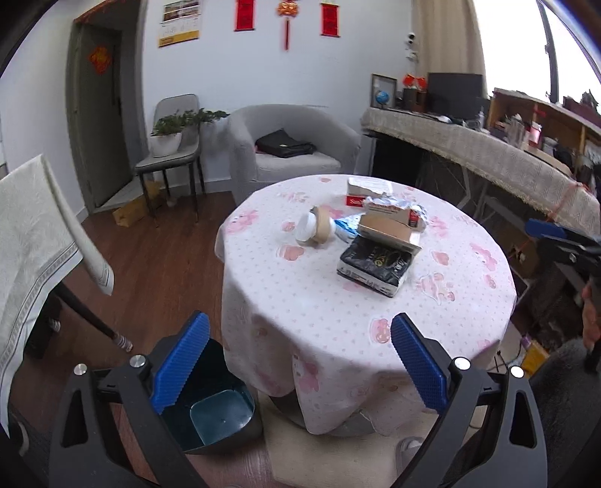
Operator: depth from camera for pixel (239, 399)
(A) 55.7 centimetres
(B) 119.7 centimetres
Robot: A
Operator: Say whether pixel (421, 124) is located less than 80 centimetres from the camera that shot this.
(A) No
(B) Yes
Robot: A
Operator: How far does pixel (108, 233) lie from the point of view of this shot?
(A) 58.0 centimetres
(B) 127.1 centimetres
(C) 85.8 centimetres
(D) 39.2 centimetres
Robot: B
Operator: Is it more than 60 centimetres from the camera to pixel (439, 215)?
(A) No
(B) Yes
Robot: A
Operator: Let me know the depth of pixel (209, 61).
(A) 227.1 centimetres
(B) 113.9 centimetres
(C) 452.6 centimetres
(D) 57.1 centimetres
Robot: B
